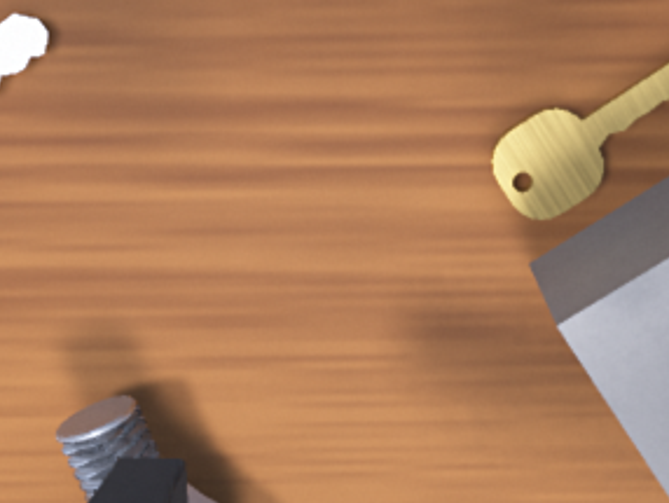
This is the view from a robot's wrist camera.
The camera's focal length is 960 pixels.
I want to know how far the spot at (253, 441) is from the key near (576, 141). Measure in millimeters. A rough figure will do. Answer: Around 91mm.
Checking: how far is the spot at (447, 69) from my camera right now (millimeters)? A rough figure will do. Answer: 182mm or so.
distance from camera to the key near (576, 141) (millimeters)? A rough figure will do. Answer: Maybe 181mm.
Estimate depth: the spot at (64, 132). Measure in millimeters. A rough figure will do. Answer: 190mm.
